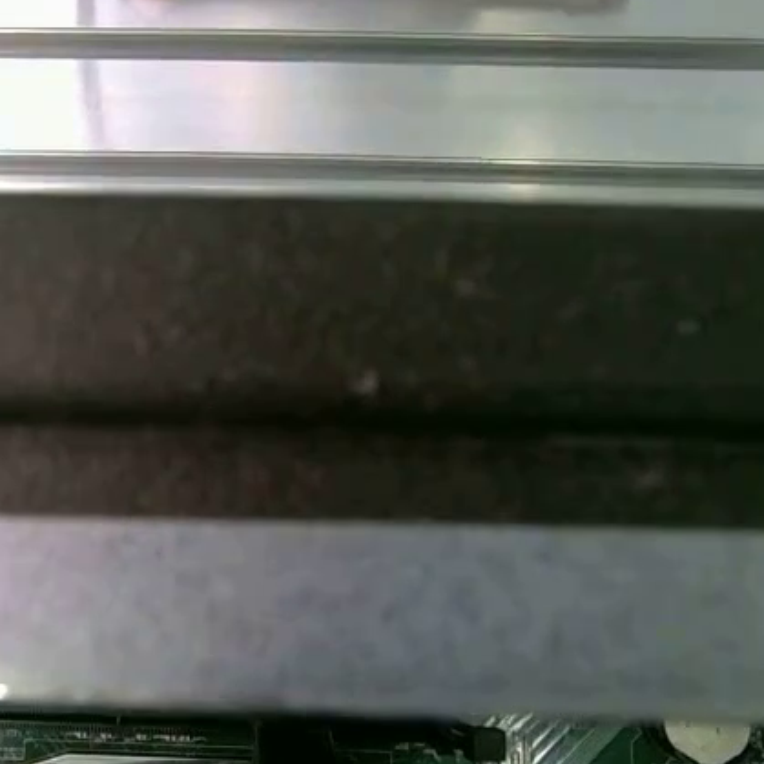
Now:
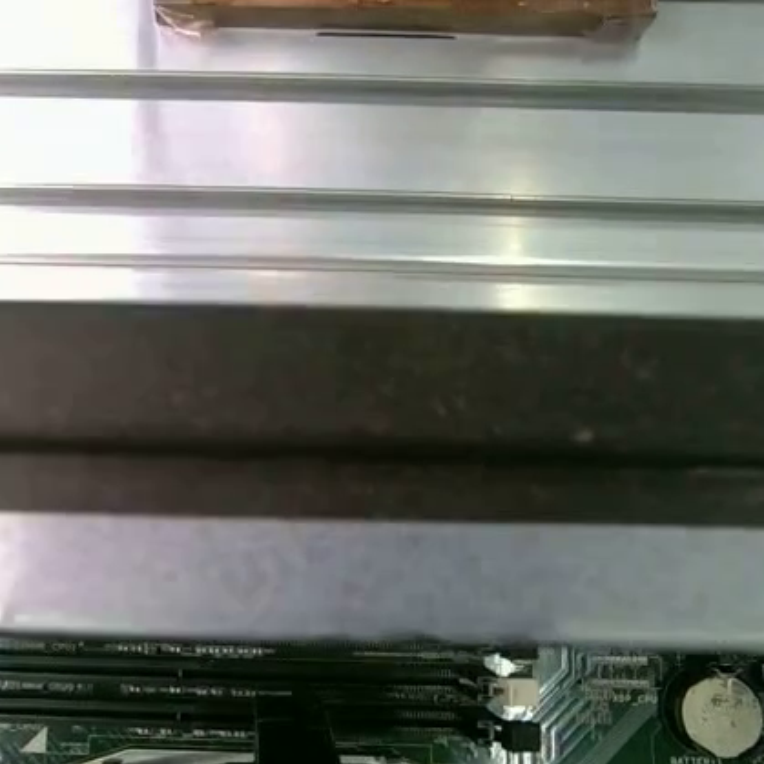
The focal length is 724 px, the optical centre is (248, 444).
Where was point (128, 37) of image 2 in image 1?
out of view
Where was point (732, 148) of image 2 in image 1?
[729, 107]
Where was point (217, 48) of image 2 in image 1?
[173, 5]
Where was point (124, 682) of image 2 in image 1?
hidden
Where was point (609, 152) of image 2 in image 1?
[596, 112]
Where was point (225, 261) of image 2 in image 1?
hidden
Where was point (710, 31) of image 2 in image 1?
out of view
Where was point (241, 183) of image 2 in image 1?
[198, 148]
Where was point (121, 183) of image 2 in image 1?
[70, 149]
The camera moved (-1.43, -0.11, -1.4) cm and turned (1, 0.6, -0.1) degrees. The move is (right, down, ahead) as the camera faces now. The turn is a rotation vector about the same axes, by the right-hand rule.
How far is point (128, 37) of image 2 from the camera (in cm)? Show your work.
Match in image 1: out of view, so can't triangulate
Estimated depth ≈ 23.1 cm
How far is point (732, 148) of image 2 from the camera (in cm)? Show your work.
Match in image 1: (729, 107)
Lens distortion: small
Corrected for the turn = (729, 107) rotated by (-1, -0.6, 0.1) degrees = (715, 125)
Disparity in y = 125 − 148 = -23 px
Pixels from centre = 125 − 444 = -319 px
Depth = (focal length × move down − pixels from centre × move ahead) ÷ disparity = (724 × (-0.11) − (-319) × (-1.4)) ÷ (-23) = (-79.64 − 446.6) ÷ (-23) = -526.24 ÷ (-23) = 22.9 cm
